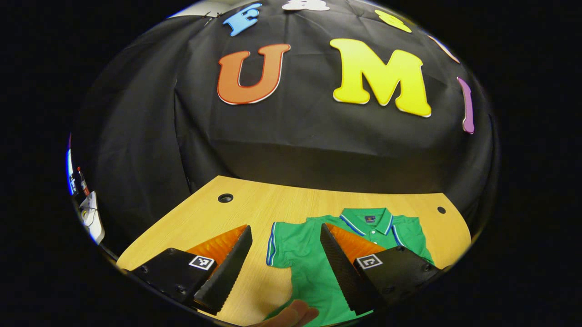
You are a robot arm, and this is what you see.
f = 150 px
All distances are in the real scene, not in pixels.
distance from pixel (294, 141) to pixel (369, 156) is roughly 9.4 inches
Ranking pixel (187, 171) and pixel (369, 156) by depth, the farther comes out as pixel (187, 171).
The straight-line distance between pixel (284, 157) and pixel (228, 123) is 9.8 inches.
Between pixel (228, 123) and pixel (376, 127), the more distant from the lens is pixel (228, 123).
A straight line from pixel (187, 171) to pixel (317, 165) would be 24.4 inches long.
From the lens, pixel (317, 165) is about 17.9 inches away.
